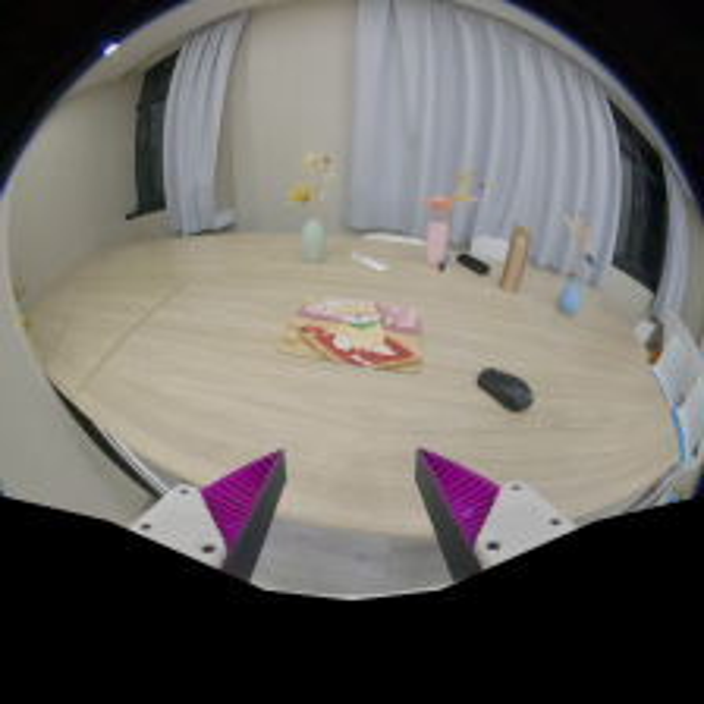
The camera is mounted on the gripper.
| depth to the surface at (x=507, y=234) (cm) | 123.5 |
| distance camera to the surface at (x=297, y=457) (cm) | 32.3 |
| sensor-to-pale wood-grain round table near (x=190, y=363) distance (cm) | 43.9 |
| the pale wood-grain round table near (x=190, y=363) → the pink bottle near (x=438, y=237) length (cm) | 75.2 |
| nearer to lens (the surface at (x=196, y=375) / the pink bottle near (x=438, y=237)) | surface at (x=196, y=375) |
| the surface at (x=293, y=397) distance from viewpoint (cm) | 39.8 |
